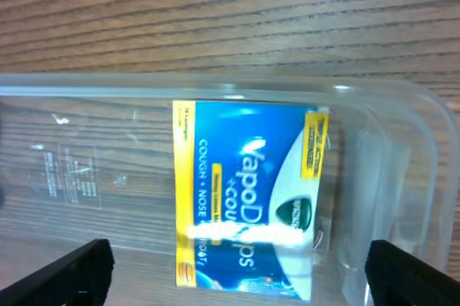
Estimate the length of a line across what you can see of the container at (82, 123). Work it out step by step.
Real span ≈ 32.1 cm
Edge pixels: (3, 192), (456, 192)
Span in the image = 456 - 3 = 453 px
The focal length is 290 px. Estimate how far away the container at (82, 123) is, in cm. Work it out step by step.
Depth = focal length · real span / span in the image = 290 · 32.1 / 453 = 20.5 cm
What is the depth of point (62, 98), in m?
0.199
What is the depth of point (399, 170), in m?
0.173
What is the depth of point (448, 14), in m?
0.152
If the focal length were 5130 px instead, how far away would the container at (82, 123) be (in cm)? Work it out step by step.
Depth = focal length · real span / span in the image = 5130 · 32.1 / 453 = 363.5 cm
